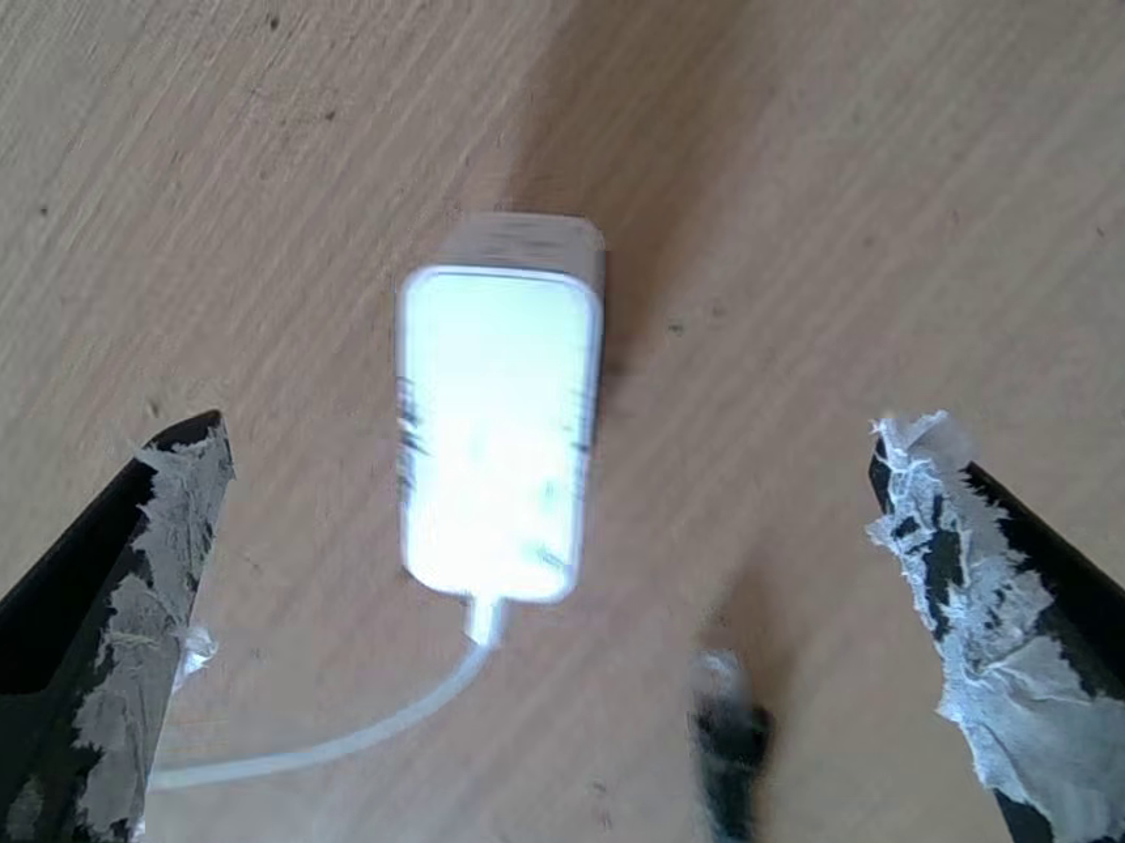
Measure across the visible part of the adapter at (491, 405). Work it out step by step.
Real size ≈ 3.0 cm
Endpoints: (400, 401), (594, 410)
Apparent size = √((594 − 400)² + (410 − 401)²) = 194 px
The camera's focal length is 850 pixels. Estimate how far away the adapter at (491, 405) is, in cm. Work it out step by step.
Depth = focal length × real size / apparent size = 850 × 3.0 / 194 = 13.1 cm
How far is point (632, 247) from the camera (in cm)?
18.0
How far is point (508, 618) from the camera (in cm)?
19.7
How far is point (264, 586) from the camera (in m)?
0.204
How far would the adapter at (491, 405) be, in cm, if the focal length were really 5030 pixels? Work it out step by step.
Depth = focal length × real size / apparent size = 5030 × 3.0 / 194 = 77.8 cm
